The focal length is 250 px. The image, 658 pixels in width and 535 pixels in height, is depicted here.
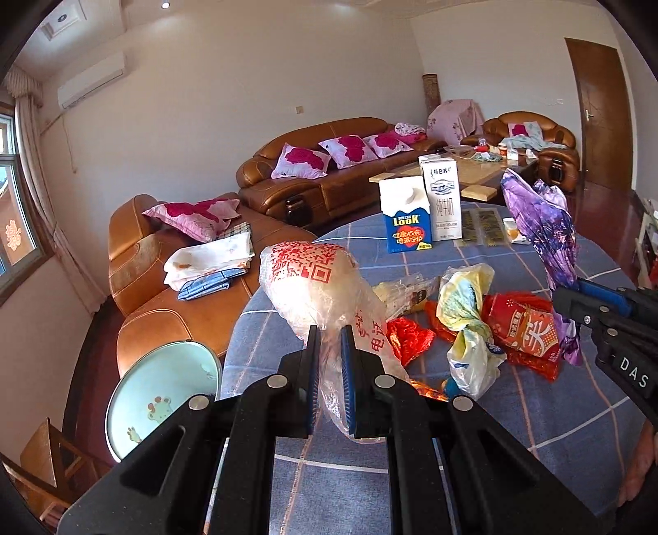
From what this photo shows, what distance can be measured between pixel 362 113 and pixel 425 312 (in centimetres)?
341.9

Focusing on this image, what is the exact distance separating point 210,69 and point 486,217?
2.856m

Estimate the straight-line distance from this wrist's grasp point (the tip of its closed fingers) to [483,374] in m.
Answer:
0.126

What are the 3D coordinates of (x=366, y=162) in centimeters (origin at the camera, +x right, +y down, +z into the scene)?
(35.7, -105.0, 230.1)

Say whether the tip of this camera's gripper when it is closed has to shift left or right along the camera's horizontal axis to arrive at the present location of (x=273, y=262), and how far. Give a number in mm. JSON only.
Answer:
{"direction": "left", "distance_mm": 30}

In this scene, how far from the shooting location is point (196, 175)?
2.160 meters

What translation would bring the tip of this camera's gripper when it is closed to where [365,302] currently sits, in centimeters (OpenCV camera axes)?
(2.0, -1.7, 0.5)

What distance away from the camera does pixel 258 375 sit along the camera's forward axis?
0.778 feet

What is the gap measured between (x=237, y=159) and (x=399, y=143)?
1.745 meters

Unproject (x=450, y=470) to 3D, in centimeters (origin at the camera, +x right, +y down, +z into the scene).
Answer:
(3.3, 5.4, 4.7)

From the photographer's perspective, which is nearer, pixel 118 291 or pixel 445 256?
pixel 445 256

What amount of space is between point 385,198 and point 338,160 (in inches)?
84.34

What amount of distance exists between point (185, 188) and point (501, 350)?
2.668m

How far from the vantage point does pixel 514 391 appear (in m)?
0.158

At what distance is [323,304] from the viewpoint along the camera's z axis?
4.78 inches

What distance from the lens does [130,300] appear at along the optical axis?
0.909m

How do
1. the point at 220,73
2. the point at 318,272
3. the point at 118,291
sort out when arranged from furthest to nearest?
1. the point at 220,73
2. the point at 118,291
3. the point at 318,272

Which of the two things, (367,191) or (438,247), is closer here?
(438,247)

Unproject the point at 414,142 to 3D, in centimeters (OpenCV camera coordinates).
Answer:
(97.7, -146.5, 253.8)

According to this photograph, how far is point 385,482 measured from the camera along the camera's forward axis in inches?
5.01

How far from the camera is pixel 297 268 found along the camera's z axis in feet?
0.409

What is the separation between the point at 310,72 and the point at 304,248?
325.8 centimetres

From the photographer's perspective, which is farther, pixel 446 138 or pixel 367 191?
pixel 446 138

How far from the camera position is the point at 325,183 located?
193.8 centimetres

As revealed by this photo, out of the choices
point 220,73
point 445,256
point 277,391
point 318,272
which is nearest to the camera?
point 277,391

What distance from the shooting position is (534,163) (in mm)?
1382

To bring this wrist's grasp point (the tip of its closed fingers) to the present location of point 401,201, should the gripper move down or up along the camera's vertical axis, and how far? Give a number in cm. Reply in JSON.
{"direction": "up", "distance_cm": 13.4}
